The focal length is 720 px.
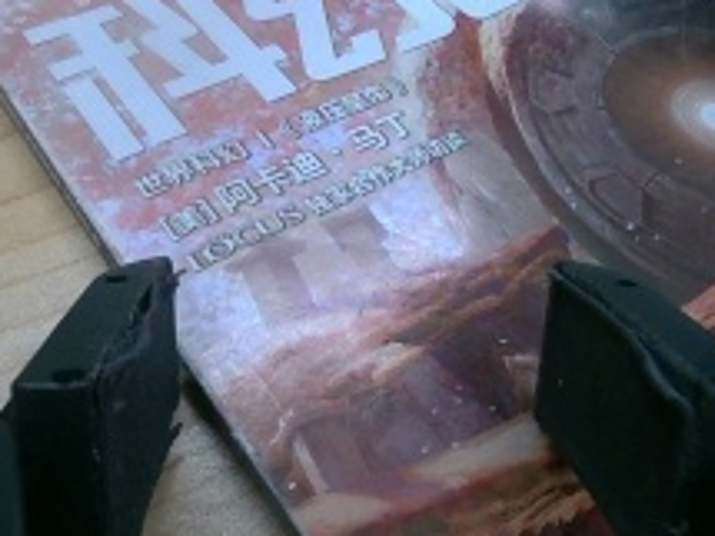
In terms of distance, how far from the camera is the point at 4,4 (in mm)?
145

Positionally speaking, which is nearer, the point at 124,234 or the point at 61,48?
the point at 124,234

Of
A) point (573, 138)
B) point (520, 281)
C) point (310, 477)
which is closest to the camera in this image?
point (310, 477)

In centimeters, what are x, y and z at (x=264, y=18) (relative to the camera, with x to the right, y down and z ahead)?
(-2.0, -5.4, 15.5)

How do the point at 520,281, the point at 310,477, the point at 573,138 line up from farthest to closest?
1. the point at 573,138
2. the point at 520,281
3. the point at 310,477

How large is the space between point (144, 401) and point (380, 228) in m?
0.062

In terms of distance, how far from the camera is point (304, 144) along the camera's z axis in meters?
0.136

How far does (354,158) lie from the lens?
0.446 ft

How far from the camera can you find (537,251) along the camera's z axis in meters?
0.130

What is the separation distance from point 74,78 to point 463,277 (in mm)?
84

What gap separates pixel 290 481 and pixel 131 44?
0.312ft

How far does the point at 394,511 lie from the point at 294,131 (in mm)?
73

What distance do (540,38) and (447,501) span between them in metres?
0.107

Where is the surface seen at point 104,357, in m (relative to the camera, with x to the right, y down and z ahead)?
(-0.025, 0.009, 0.068)

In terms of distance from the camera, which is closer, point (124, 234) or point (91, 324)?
point (91, 324)

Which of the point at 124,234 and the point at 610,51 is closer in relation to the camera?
the point at 124,234

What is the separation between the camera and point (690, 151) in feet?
0.493

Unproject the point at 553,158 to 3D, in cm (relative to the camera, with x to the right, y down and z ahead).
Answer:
(3.8, -2.1, 14.4)

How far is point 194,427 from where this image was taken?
0.104 m

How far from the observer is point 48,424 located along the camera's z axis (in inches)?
2.49

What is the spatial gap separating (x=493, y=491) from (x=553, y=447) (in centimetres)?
1.1

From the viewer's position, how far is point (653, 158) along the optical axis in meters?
0.148

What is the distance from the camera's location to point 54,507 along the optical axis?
0.214ft
